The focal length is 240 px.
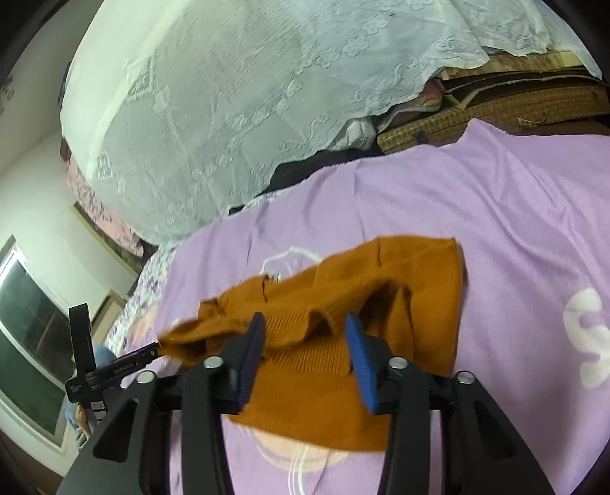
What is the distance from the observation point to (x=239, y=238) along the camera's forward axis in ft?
1.543

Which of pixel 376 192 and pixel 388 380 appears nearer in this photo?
pixel 388 380

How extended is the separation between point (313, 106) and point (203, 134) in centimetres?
32.0

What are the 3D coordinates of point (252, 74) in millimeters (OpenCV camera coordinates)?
(-123, -419, 402)

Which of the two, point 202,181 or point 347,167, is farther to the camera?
point 202,181

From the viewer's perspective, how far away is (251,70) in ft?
1.291

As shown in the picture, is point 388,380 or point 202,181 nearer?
point 388,380

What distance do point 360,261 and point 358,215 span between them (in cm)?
8.0

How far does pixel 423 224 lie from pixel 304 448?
23.3 centimetres

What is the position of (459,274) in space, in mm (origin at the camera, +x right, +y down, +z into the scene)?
(118, 12, 155)

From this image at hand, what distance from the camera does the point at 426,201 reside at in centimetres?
22.4

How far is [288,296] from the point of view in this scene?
0.270 m

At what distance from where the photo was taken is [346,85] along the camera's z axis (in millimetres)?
368

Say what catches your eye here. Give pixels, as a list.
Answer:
- white lace curtain [229, 114]

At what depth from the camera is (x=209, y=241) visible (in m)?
0.548

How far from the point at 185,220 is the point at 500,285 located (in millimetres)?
922

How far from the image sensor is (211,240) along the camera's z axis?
1.806ft

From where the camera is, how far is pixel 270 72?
391 millimetres
